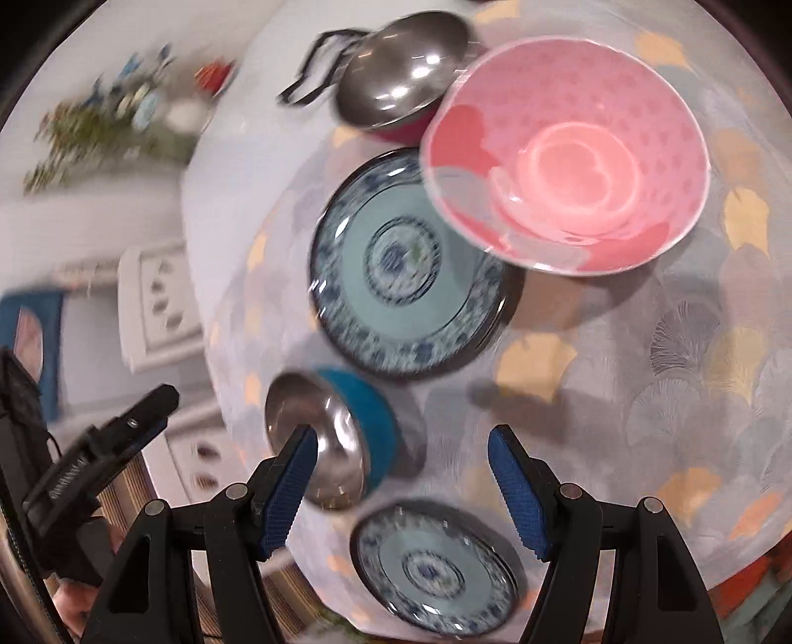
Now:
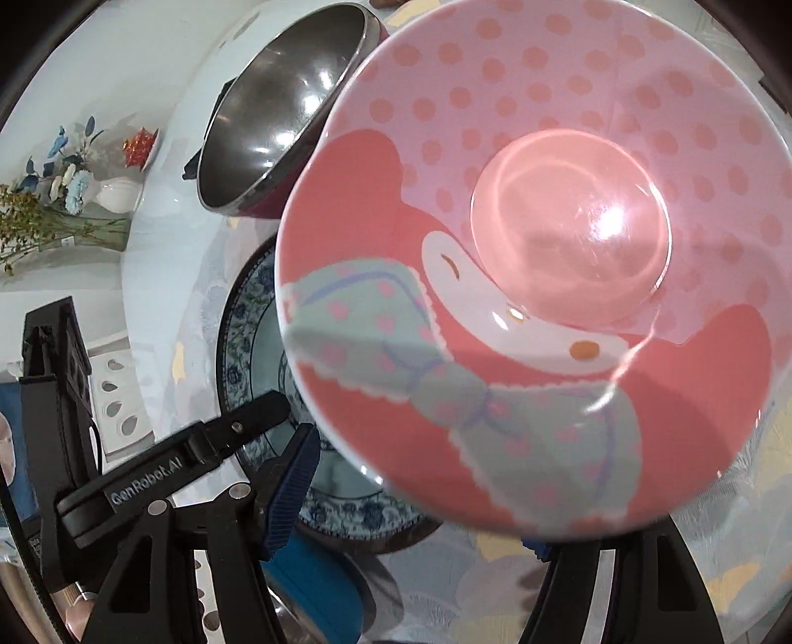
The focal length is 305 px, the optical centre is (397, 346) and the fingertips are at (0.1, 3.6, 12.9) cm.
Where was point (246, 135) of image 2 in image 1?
[375, 85]
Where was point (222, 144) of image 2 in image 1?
[360, 87]
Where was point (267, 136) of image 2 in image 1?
[389, 87]
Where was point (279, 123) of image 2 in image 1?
[397, 81]
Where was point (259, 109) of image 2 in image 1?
[384, 69]
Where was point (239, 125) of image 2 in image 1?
[371, 77]
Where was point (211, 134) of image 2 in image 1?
[348, 77]
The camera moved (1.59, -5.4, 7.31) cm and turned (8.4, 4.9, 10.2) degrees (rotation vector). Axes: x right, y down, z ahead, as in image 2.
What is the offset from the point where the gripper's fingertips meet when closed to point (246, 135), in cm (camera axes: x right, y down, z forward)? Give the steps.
In image 1: (375, 85)
Lens distortion: too large to triangulate
Estimated depth ≈ 13.2 cm
Right of the camera ≈ -9.0 cm
Down from the camera ≈ -12.5 cm
Offset = (right, down, depth) − fingertips = (-9.0, -12.5, 13.2) − (0.1, 3.6, 12.9) = (-9.1, -16.1, 0.3) cm
Would closing now pinch that exact spot? no
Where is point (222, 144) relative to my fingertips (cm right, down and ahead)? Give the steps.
In image 1: (360, 87)
Lens distortion: too large to triangulate
Estimated depth ≈ 12.6 cm
Right of the camera ≈ -10.2 cm
Down from the camera ≈ -11.8 cm
Offset = (right, down, depth) − fingertips = (-10.2, -11.8, 12.6) − (0.1, 3.6, 12.9) = (-10.3, -15.4, -0.3) cm
Would closing now pinch that exact spot? no
